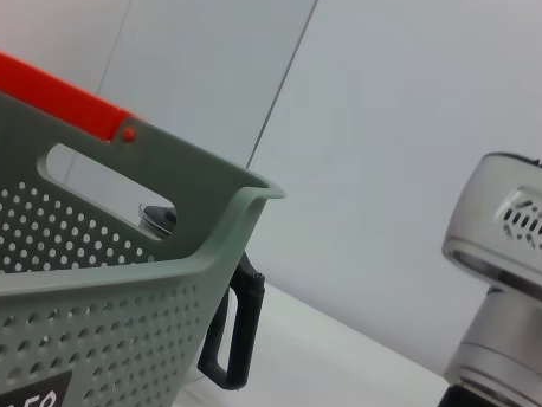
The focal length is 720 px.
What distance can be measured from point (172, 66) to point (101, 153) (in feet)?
0.930

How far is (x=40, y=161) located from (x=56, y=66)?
13.0cm

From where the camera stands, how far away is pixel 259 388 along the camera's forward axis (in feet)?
2.032

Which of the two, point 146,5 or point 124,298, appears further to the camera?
point 146,5

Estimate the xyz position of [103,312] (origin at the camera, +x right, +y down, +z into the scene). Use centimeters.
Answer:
(-6.3, 4.1, 26.9)

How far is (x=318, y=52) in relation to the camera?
920 mm

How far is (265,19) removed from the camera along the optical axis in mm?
839

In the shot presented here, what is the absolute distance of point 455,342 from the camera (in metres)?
0.897

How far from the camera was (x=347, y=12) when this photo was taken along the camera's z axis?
35.66 inches

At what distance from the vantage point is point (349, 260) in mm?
930

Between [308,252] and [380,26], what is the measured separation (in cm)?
29.7

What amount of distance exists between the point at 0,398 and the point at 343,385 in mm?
516

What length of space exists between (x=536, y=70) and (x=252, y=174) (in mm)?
566

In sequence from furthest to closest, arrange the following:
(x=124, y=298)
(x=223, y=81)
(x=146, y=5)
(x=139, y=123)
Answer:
(x=223, y=81)
(x=146, y=5)
(x=139, y=123)
(x=124, y=298)

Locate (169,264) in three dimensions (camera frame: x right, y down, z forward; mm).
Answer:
(-42, 25, 298)

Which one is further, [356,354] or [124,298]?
[356,354]

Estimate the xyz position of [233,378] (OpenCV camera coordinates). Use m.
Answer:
(-0.028, 0.132, 0.542)

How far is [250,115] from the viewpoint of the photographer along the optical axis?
902 mm

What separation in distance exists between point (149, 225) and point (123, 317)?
0.823 feet

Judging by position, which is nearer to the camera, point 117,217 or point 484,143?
point 117,217

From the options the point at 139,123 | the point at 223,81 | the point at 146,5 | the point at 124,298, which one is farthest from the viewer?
the point at 223,81

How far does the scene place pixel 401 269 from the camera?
0.911 meters

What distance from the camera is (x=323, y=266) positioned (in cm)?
94.1
